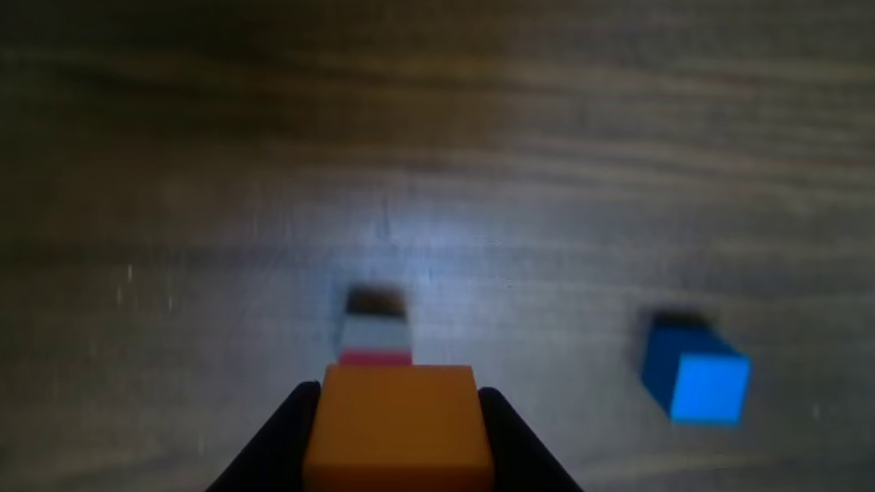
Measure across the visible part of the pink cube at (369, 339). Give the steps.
Actual span ≈ 2.5 cm
Edges: (343, 339), (409, 339)
Span in the image = 409 - 343 = 66 px
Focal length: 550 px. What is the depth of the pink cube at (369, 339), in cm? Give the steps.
Distance = focal length * actual span / span in the image = 550 * 2.5 / 66 = 20.8 cm
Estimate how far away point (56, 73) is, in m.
0.198
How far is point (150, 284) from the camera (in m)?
0.216
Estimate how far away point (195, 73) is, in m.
0.198
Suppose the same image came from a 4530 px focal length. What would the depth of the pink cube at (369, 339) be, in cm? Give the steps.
Distance = focal length * actual span / span in the image = 4530 * 2.5 / 66 = 171.6 cm
